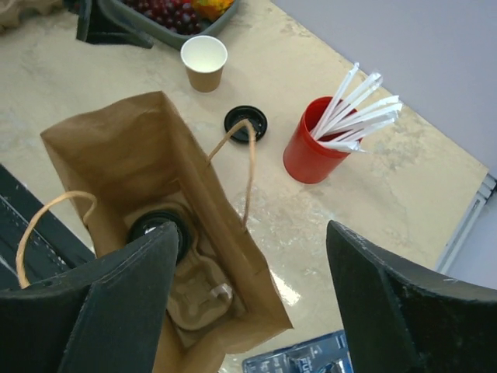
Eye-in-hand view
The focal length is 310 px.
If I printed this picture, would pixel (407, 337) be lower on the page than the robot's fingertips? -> Yes.
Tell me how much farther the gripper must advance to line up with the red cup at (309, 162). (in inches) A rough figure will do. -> The red cup at (309, 162): 12 in.
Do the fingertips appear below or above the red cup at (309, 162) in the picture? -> In the picture, the fingertips are below the red cup at (309, 162).
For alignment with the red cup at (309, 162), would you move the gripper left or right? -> Pretty sure it's right.
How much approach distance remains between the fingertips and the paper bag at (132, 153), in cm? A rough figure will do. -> Approx. 19 cm.
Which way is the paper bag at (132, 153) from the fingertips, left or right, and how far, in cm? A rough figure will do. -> My estimate is 15 cm to the left.
